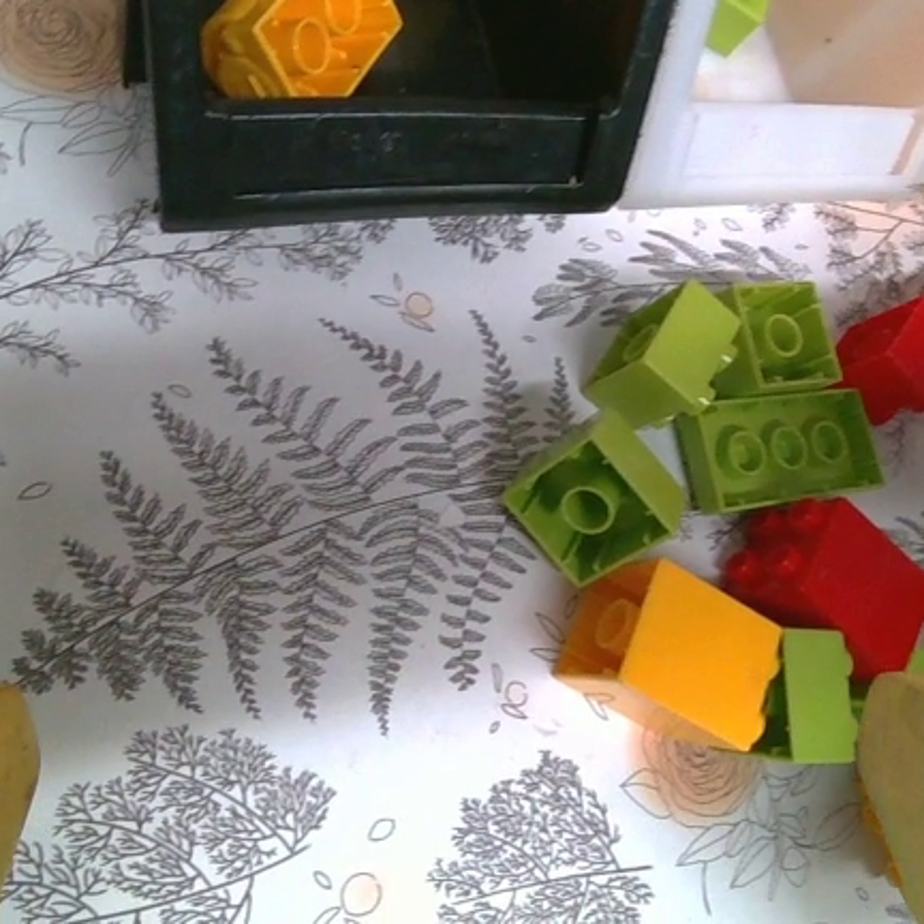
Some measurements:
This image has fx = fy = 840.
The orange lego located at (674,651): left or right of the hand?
Right, that's it.

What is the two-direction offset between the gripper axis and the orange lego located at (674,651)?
Go 5.4cm right and 6.2cm down.

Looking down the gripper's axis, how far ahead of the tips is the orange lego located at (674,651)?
Around 7.9cm to go.

